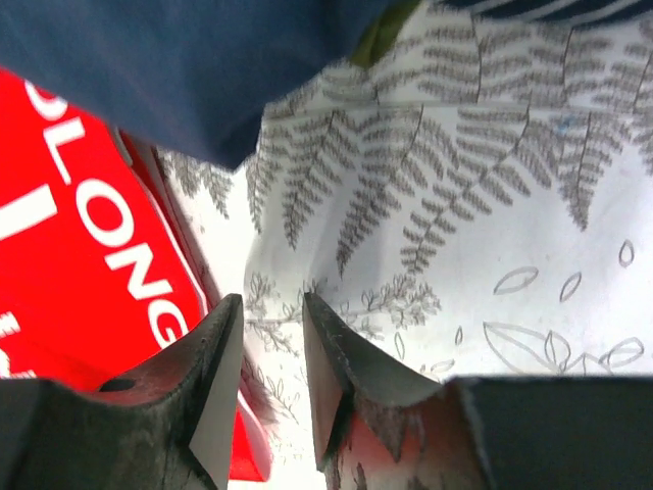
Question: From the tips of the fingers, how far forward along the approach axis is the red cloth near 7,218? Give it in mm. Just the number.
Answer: 35

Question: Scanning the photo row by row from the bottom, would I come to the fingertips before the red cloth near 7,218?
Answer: yes

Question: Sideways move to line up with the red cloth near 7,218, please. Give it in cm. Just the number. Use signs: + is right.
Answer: -10.2

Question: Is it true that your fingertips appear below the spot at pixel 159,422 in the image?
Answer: no

